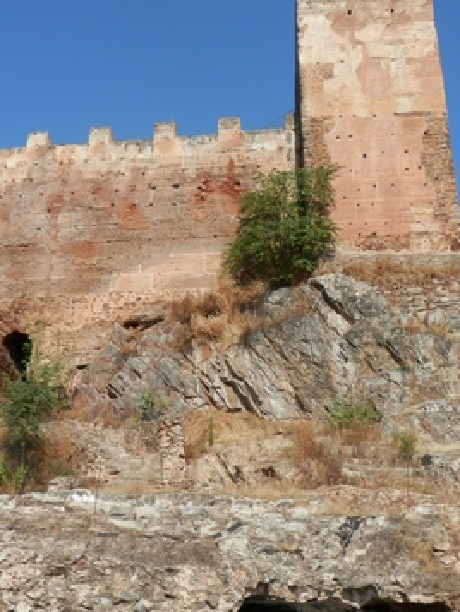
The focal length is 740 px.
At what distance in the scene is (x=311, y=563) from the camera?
8852mm

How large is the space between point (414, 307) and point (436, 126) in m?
6.17

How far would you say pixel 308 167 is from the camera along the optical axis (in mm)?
20449

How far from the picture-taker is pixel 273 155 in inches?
883

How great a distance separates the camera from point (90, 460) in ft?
46.2

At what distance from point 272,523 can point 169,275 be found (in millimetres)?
12568

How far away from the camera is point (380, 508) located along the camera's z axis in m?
10.6

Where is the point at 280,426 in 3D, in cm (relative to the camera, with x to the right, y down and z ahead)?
(104, 249, 1539)

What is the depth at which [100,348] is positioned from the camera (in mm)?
20025

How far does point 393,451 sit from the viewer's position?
43.5ft

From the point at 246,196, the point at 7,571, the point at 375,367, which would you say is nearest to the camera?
the point at 7,571

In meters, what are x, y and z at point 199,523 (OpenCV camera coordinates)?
(-0.39, 2.84, 9.54)

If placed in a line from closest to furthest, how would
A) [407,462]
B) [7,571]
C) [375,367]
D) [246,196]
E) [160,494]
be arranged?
[7,571] < [160,494] < [407,462] < [375,367] < [246,196]

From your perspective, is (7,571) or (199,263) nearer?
(7,571)

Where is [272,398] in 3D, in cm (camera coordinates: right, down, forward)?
(91, 203, 1627)

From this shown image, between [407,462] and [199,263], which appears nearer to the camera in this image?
[407,462]

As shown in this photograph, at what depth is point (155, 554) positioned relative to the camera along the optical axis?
8.73 metres

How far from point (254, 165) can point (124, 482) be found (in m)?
11.9

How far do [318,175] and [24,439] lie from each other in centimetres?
1016

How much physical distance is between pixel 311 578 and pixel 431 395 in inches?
285

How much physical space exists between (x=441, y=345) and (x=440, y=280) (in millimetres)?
2404

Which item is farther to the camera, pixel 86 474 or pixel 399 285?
pixel 399 285

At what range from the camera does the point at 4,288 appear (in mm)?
21495
